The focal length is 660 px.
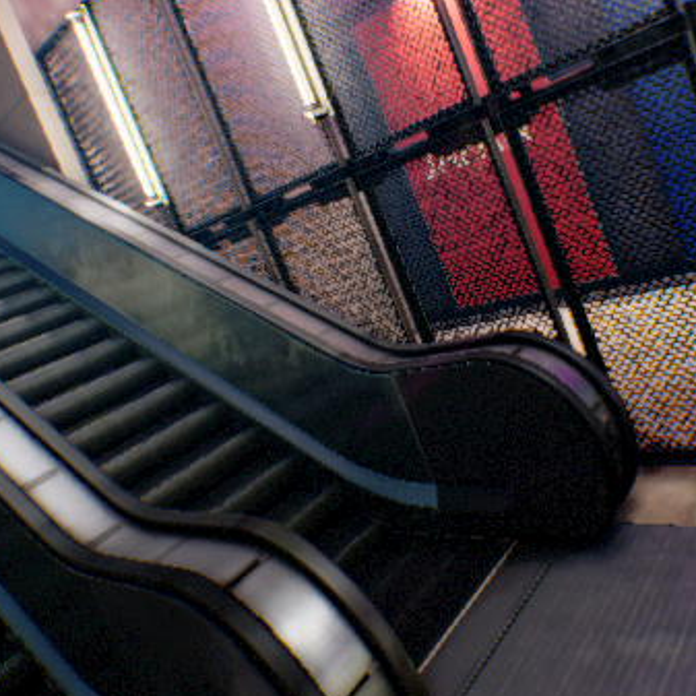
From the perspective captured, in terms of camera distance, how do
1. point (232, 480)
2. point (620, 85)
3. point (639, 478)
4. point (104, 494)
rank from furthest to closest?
point (232, 480), point (639, 478), point (104, 494), point (620, 85)

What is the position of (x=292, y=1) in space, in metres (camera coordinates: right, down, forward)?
(-0.39, -2.47, 4.44)

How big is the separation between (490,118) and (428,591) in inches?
112

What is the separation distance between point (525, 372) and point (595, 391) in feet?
1.53

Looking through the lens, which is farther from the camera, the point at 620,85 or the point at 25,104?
the point at 25,104

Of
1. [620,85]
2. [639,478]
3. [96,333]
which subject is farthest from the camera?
[96,333]

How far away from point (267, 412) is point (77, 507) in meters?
2.00

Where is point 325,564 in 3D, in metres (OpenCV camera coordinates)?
(-0.06, 0.73, 2.50)

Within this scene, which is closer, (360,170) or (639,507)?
(639,507)

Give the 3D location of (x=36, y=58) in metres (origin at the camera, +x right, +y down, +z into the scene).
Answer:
(-3.24, -3.10, 7.08)

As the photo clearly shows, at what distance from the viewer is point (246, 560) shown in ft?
8.61

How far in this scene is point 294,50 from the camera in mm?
4493

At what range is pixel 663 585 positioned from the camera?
320cm

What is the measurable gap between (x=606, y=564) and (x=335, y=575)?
1.78 metres

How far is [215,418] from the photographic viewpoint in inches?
224

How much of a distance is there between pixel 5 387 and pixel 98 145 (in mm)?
4197

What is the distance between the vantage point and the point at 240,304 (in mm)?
5093

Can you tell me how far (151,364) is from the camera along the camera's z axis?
20.2 ft

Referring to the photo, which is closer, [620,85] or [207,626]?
[207,626]

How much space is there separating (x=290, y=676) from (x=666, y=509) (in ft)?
8.05

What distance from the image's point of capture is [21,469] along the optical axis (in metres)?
3.73

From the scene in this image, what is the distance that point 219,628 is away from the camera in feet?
7.75

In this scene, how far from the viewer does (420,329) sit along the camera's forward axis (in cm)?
492
